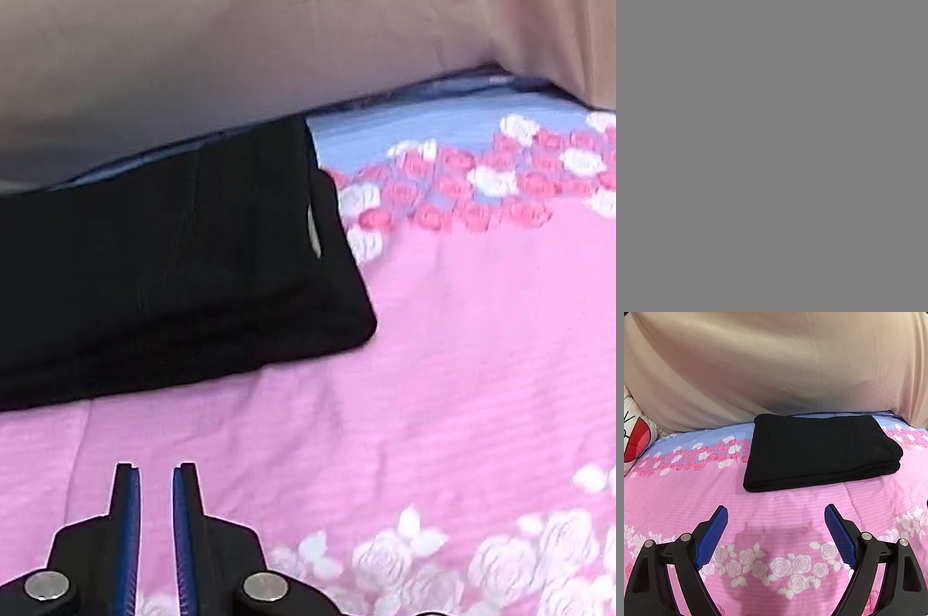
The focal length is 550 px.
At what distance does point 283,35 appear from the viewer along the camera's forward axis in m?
0.372

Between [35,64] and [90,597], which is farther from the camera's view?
[35,64]

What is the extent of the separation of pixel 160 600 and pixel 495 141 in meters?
0.397

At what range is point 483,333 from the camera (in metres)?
0.270

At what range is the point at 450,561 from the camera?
0.181m

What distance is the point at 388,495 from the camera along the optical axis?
0.675ft

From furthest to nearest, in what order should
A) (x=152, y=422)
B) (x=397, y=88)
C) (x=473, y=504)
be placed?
(x=397, y=88), (x=152, y=422), (x=473, y=504)

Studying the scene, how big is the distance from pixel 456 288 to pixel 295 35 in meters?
0.219

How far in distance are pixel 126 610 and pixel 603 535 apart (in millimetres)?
180

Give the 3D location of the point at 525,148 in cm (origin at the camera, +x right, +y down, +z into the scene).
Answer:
(17.9, -12.5, 40.6)

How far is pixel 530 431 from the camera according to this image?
219 mm

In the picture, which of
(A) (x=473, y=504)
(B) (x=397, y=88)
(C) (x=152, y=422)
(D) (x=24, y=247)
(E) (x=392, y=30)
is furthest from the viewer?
(B) (x=397, y=88)

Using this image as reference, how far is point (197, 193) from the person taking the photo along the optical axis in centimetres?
30.2

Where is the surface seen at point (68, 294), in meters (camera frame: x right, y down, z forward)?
(-0.120, -0.007, 0.261)

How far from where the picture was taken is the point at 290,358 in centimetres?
26.8

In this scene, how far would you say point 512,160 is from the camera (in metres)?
0.395

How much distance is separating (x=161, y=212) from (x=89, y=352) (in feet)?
0.297

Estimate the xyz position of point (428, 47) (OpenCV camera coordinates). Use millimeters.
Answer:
(110, -210, 414)

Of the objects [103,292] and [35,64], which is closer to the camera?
[103,292]

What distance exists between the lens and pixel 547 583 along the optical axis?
16.6 cm

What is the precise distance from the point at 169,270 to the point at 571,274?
224 millimetres

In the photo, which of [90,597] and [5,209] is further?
[5,209]
